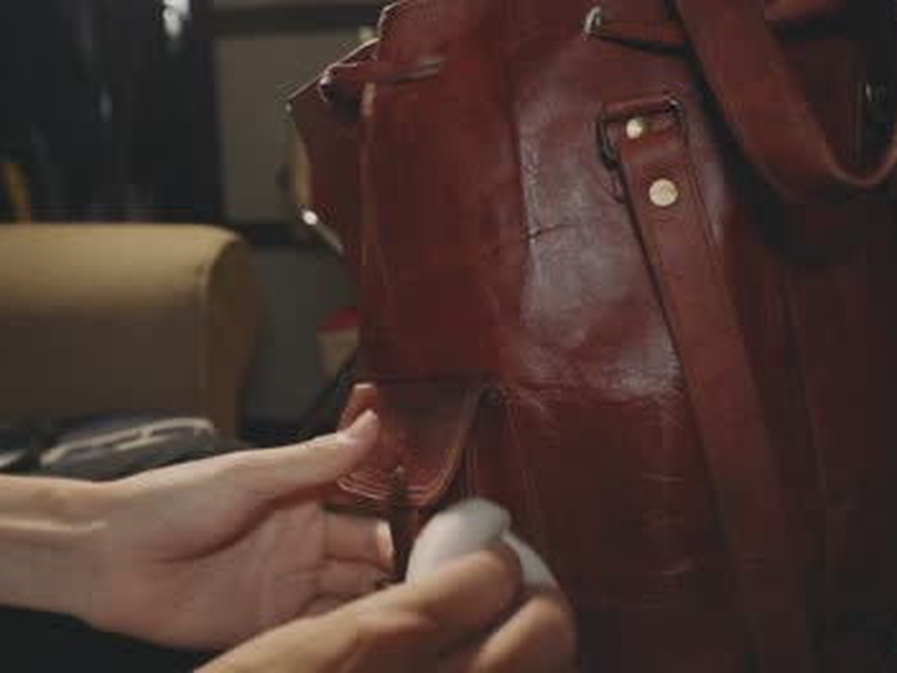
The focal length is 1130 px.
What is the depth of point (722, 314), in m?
0.604
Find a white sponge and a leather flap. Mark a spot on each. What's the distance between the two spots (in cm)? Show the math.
White sponge: pixel (472, 539), depth ≈ 54.1 cm
Leather flap: pixel (414, 439), depth ≈ 67.2 cm
Gap across the image ≈ 4.6 cm
Depth gap = 67.2 - 54.1 = 13.1 cm
Total distance = √(gap across the image² + depth gap²) = √(4.6² + 13.1²) = 13.9 cm
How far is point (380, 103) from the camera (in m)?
0.673
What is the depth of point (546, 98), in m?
0.638
